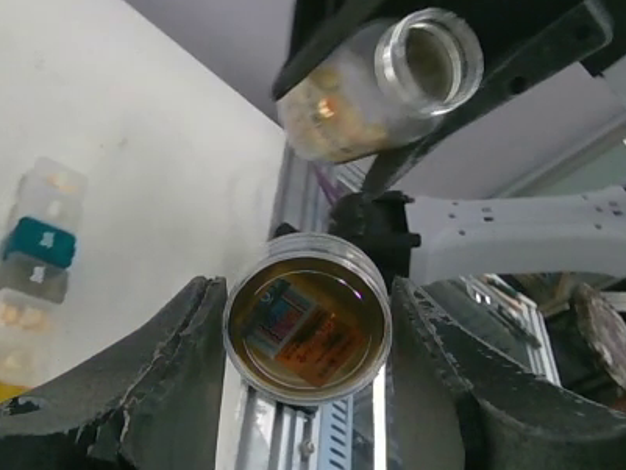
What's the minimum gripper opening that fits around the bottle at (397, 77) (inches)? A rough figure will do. Around 2 in, I'd say.
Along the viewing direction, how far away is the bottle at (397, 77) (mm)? 209 mm, roughly.
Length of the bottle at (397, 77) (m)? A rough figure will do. That's around 0.08 m.
